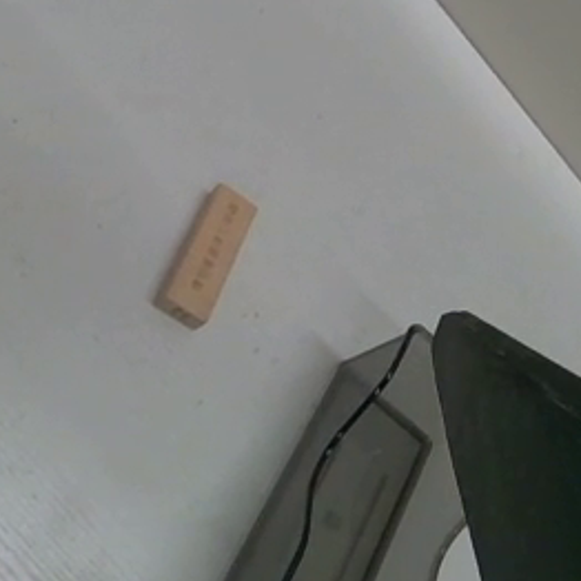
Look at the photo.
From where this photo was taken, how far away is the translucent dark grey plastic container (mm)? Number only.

437

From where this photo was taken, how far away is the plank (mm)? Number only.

444

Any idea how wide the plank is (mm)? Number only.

27

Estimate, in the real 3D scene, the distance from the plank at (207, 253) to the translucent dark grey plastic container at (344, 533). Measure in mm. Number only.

156

